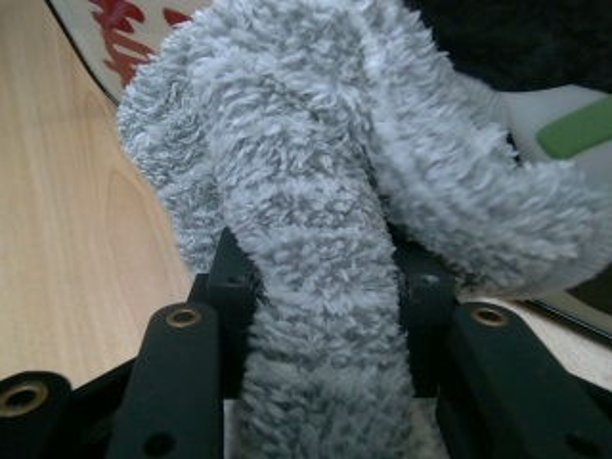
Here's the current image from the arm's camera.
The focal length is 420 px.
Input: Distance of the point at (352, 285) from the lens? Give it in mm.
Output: 78
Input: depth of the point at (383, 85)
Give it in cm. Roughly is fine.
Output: 8
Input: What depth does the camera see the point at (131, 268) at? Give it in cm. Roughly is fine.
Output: 17
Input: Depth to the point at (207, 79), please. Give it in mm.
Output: 85
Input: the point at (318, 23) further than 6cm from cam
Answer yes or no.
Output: yes
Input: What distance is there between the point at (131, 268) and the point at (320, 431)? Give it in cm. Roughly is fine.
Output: 13
